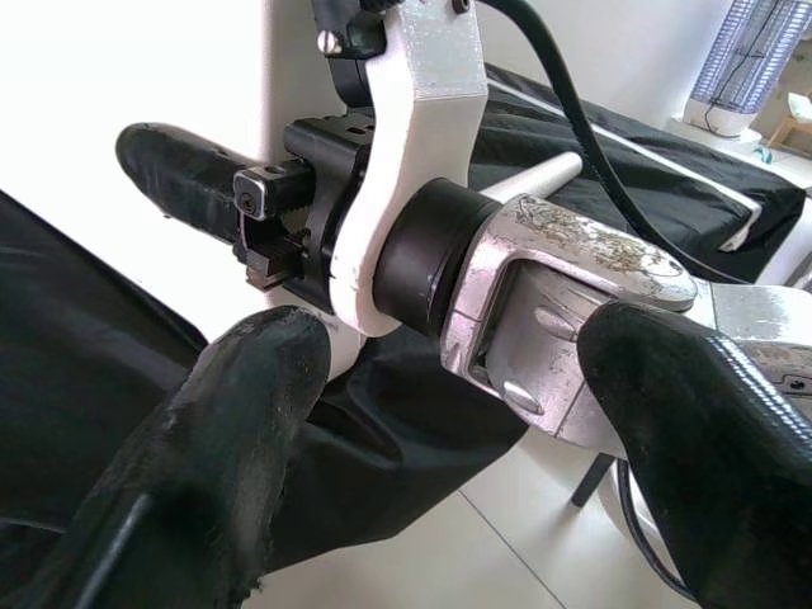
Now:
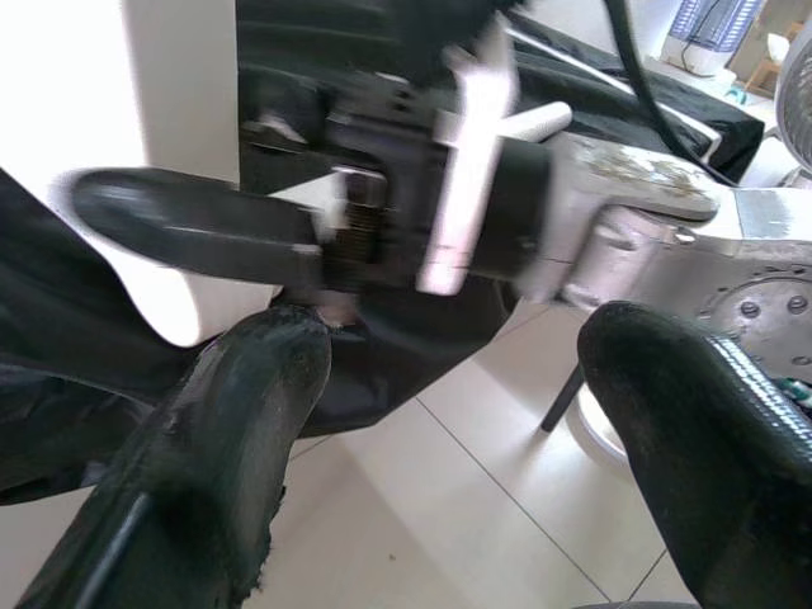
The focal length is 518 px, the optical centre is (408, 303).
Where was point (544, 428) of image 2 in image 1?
[575, 502]
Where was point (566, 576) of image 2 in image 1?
out of view
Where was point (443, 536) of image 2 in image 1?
out of view
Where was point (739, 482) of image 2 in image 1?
on the gripper
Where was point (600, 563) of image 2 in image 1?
out of view
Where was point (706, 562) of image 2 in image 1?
on the gripper
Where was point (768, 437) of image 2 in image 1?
on the gripper
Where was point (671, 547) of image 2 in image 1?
on the gripper
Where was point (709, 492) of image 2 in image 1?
on the gripper
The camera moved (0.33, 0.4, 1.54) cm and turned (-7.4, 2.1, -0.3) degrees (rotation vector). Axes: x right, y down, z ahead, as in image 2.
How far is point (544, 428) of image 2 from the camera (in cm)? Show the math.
Match in image 1: (575, 502)
Lens distortion: small
Corrected for the turn = (575, 502) rotated by (7.4, -2.1, 0.3) degrees = (547, 428)
Parallax in x = 547 - 544 = 3 px, too small to triangulate
Depth by eye ~ 99.0 cm
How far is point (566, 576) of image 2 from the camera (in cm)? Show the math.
Match in image 1: out of view, so can't triangulate
Depth by eye ~ 82.6 cm
